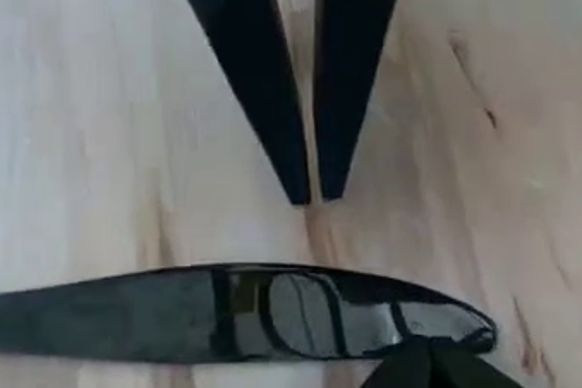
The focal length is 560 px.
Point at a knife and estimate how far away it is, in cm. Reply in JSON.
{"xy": [217, 313], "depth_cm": 11.9}
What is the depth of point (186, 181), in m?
0.128
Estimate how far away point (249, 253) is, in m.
0.122
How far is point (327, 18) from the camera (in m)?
0.091
